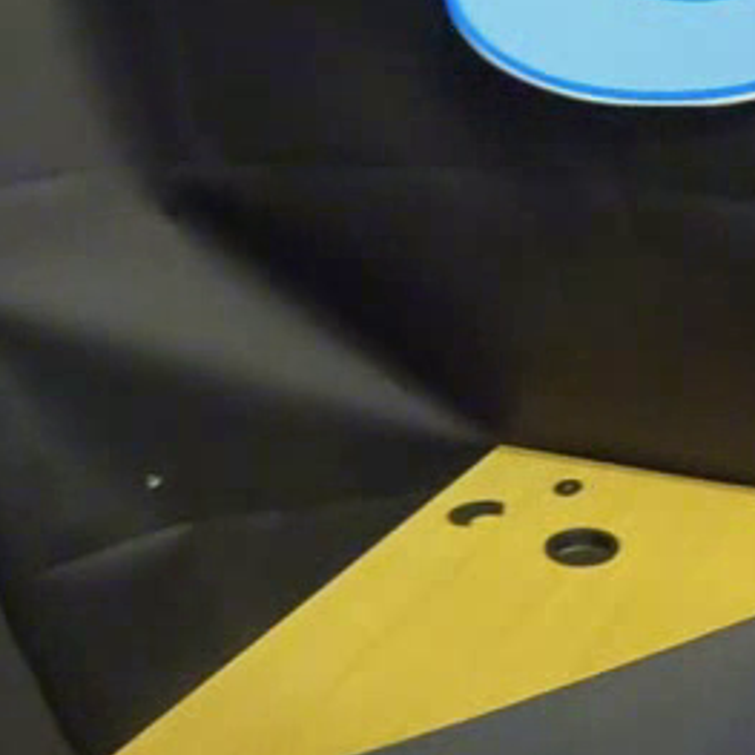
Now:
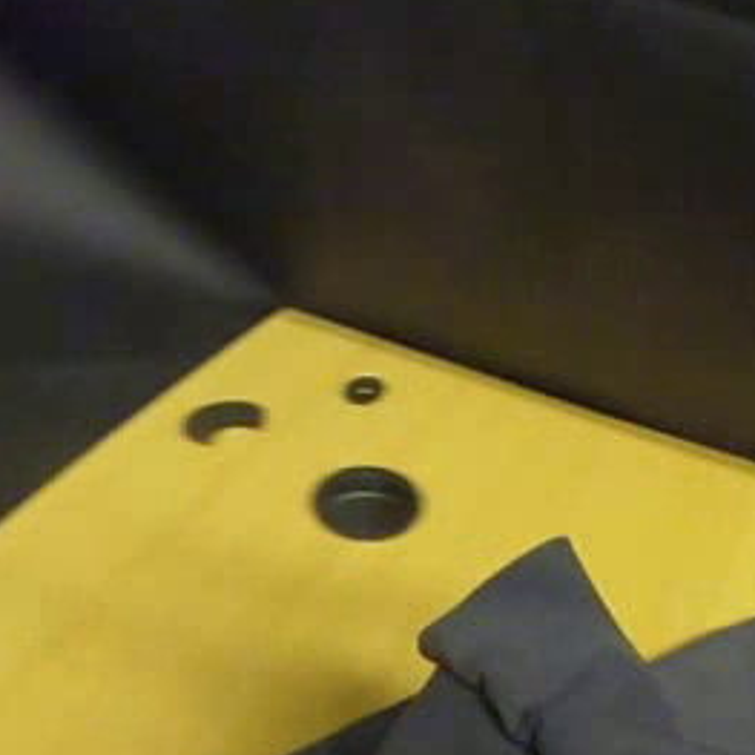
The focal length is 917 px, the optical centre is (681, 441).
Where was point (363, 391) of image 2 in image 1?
[567, 488]
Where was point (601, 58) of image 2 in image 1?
[682, 242]
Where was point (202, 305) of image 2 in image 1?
[441, 447]
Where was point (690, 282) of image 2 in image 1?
out of view
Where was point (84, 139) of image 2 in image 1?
[341, 333]
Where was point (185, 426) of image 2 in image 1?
[447, 517]
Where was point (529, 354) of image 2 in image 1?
[676, 443]
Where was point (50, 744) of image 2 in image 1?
[392, 687]
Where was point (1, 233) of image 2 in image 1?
[281, 405]
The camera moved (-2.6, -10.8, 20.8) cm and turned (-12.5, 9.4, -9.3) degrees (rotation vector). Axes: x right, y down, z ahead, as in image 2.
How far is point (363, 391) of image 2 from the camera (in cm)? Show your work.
Match in image 1: (567, 488)
Lens distortion: too large to triangulate
Depth by eye ~ 46.4 cm
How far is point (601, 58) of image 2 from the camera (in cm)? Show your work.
Match in image 1: (682, 242)
Lens distortion: too large to triangulate
Depth by eye ~ 31.6 cm
